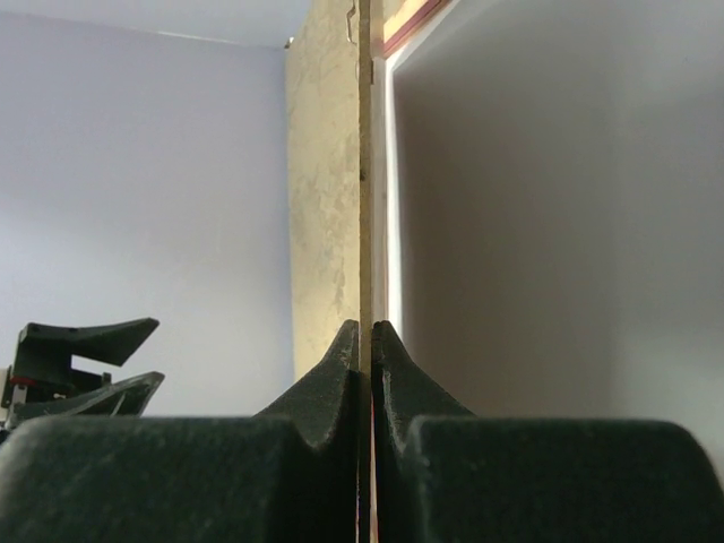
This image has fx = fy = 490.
Operator: Kindly provide the distance between the spot at [329, 29] and the spot at [136, 146]. [centimeters] A rough figure will do. Just the number.
Robot: 41
Operator: What's the range from the camera to the spot at [136, 146]? [centimeters] A rough figure will do. Just the number.
Robot: 82
Operator: Quick one: depth of the spot at [427, 74]? [centimeters] A rough figure will do. Just the number.
Robot: 36
Operator: Find the distance between the spot at [31, 100] and the camera. [centimeters] A rough figure will do. Just the number.
Robot: 76
Operator: From the camera, how far is the spot at [76, 31]? [centimeters] A rough figure will do. Just the number.
Robot: 78
Operator: For this image, determine the depth of the spot at [460, 258]. [centimeters] A rough figure will do. Just the number.
Robot: 33
